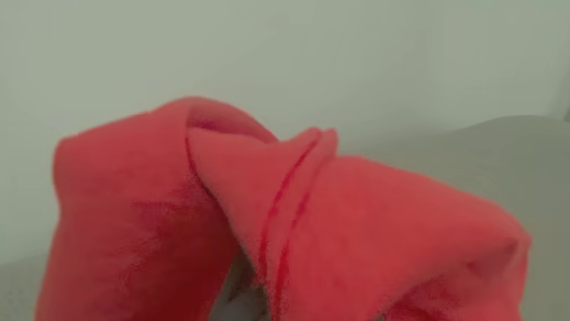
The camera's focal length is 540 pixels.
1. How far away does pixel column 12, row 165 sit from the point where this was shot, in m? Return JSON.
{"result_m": 0.437}
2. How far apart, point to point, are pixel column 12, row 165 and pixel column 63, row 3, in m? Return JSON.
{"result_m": 0.137}
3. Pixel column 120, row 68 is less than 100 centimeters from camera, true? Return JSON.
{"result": true}
